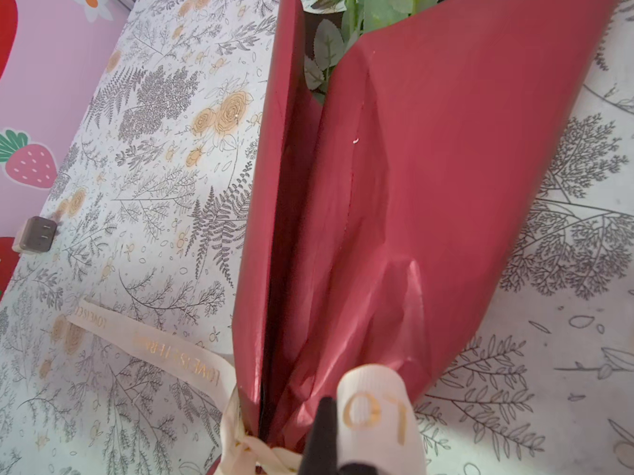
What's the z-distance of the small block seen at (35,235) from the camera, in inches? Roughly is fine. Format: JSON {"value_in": 17}
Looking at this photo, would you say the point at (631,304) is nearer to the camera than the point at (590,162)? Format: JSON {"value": true}
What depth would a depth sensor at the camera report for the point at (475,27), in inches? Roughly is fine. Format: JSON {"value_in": 5}
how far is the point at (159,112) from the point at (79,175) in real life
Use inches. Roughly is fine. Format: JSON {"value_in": 7}
